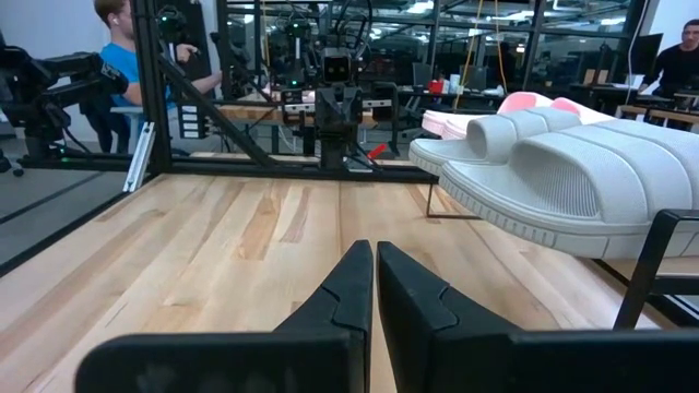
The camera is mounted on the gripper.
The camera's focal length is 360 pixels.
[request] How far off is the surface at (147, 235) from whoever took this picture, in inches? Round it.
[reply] 19 in
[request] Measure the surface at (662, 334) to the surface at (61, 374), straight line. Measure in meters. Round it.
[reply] 0.37 m
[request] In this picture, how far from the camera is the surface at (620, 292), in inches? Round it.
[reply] 17 in
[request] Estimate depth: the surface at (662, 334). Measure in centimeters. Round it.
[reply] 4 cm
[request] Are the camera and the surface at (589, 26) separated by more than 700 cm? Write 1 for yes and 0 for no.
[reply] 0
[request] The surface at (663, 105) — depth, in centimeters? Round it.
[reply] 308 cm
